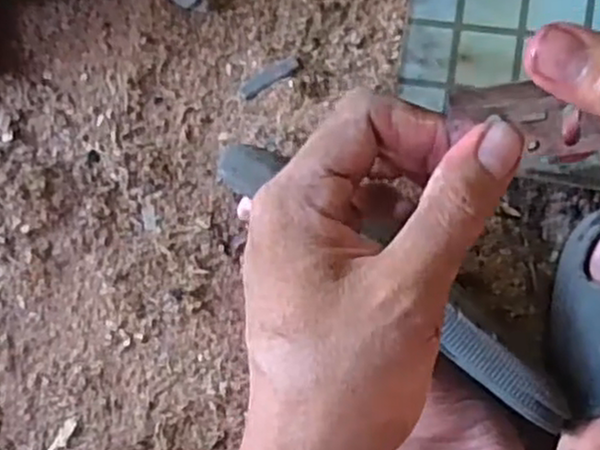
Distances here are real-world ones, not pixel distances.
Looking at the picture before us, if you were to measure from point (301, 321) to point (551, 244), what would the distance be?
32.0cm

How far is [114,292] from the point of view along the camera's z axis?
0.553 m

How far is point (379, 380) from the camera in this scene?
0.221 m

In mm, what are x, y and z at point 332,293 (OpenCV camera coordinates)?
(10, 21, 225)

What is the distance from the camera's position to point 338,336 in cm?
22.1

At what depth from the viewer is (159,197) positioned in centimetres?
54.8

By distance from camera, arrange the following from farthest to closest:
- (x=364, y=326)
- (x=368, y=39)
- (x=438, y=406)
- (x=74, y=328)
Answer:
(x=74, y=328) → (x=368, y=39) → (x=438, y=406) → (x=364, y=326)

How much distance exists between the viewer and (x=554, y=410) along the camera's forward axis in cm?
41.9

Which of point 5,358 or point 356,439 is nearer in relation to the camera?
point 356,439

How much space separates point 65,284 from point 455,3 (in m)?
0.357

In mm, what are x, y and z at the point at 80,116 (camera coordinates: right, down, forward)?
(-171, -85, 558)

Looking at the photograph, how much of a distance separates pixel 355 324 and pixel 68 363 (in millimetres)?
403

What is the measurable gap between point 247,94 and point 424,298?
0.342m

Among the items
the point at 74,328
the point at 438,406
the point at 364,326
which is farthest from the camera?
the point at 74,328

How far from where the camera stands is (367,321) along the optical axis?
8.61 inches

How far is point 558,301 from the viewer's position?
1.557 ft

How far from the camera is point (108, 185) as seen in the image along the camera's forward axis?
1.813 ft

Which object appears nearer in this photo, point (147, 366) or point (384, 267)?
point (384, 267)

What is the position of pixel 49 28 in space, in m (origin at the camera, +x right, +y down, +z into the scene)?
(-0.195, -0.153, 0.554)

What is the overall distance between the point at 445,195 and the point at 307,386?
0.073 meters

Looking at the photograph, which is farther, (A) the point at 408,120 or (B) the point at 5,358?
(B) the point at 5,358

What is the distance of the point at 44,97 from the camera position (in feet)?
1.837

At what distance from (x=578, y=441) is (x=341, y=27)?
0.317 metres
